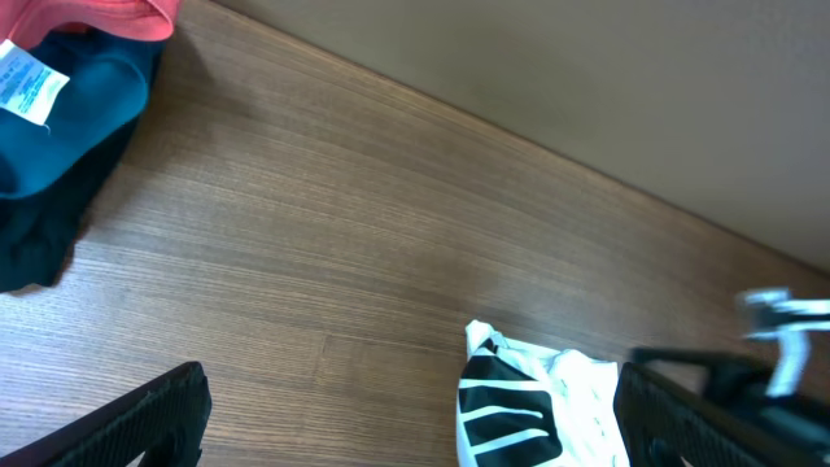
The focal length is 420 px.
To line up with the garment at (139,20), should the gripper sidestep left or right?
left
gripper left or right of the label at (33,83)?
right
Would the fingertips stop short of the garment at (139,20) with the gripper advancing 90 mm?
Yes.
